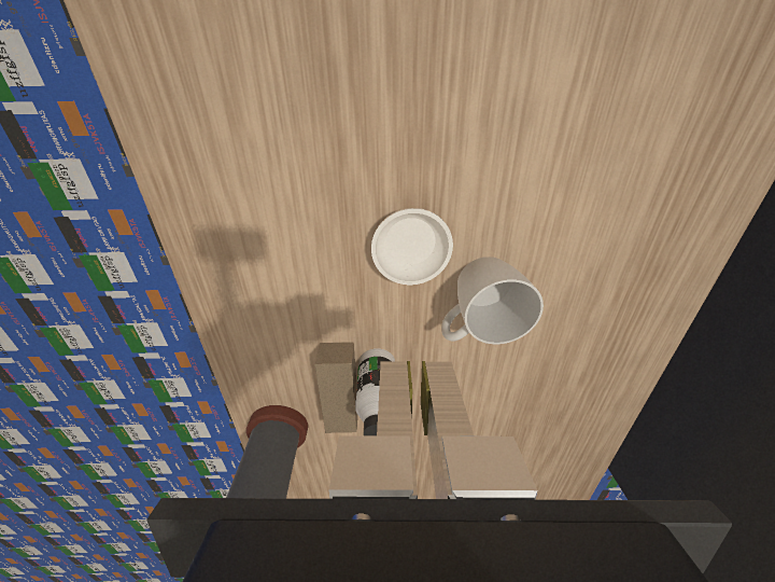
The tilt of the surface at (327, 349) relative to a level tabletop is 90 degrees.
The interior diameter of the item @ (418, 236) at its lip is 77 mm.
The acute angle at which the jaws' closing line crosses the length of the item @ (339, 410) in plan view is 89 degrees.
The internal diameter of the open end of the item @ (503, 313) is 74 mm.
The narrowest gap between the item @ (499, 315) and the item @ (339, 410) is 115 mm.
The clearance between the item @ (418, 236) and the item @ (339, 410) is 114 mm.
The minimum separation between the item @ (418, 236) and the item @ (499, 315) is 25 mm.
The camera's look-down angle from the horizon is 59 degrees.
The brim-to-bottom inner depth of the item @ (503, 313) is 62 mm.
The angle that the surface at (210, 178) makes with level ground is 0 degrees.
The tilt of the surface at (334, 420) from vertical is 90 degrees.
